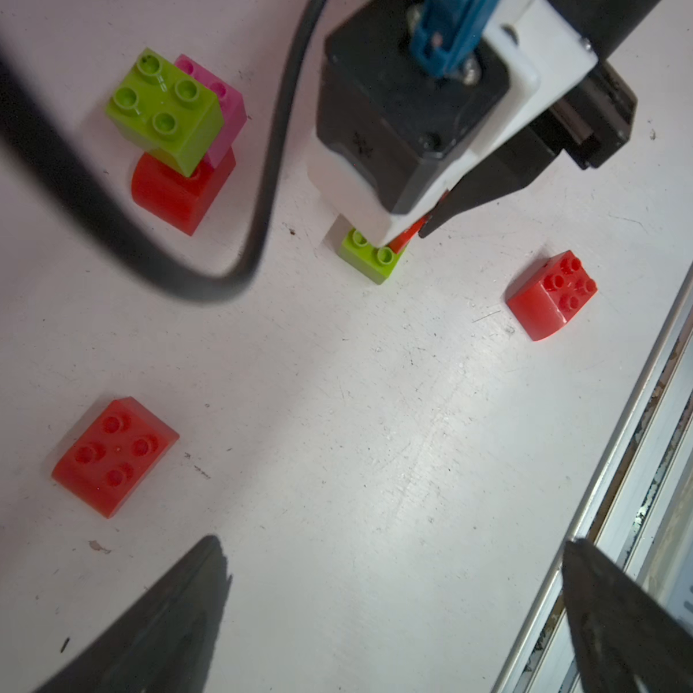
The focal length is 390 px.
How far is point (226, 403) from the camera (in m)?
0.21
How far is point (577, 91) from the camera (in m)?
0.13
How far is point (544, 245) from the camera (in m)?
0.26
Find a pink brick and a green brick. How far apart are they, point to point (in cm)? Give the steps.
Pink brick: pixel (231, 102), depth ≈ 18.5 cm
Green brick: pixel (166, 114), depth ≈ 15.6 cm
Difference across the image ≈ 2.6 cm
Depth difference = 18.5 - 15.6 = 2.9 cm
Total distance = √(difference across the image² + depth difference²) = √(2.6² + 2.9²) = 3.9 cm
